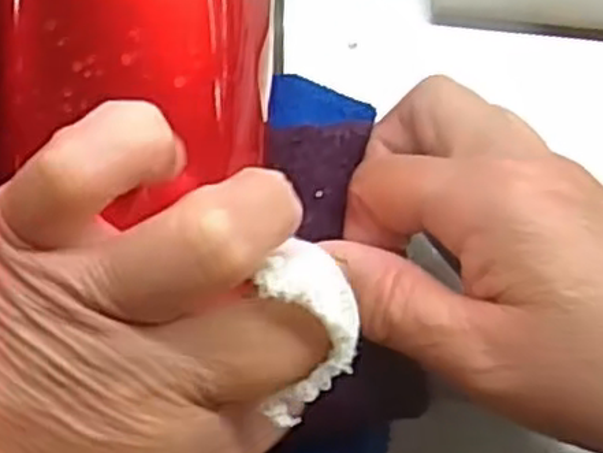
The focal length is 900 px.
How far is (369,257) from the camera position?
245mm

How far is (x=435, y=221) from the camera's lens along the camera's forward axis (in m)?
0.24

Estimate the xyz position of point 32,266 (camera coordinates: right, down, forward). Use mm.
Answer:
(-54, 8, 180)

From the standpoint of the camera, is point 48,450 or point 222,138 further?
point 222,138

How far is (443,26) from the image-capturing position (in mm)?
361

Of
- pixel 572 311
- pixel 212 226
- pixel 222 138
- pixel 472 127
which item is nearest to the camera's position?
pixel 212 226

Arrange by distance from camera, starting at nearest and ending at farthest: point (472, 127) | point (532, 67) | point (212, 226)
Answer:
point (212, 226) → point (472, 127) → point (532, 67)

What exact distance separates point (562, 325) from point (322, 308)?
0.200 ft

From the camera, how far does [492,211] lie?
22.8 cm

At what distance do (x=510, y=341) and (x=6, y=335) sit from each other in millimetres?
114

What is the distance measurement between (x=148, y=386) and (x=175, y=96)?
0.07 m

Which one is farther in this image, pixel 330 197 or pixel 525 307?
pixel 330 197

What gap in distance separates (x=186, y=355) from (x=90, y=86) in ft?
0.22

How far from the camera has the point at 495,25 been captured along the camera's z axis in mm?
355

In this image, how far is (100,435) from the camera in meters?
0.18

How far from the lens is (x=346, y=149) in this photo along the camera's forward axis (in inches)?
10.88

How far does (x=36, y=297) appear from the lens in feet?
0.59

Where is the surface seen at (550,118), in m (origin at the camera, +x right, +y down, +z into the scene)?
(0.100, -0.044, 0.373)

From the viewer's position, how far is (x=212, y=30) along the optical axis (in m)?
0.23

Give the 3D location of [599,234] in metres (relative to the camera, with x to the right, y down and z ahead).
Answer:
(0.071, 0.001, 0.224)

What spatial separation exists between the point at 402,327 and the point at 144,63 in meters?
0.09

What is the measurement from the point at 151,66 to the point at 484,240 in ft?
0.30

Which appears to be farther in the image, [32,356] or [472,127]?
[472,127]
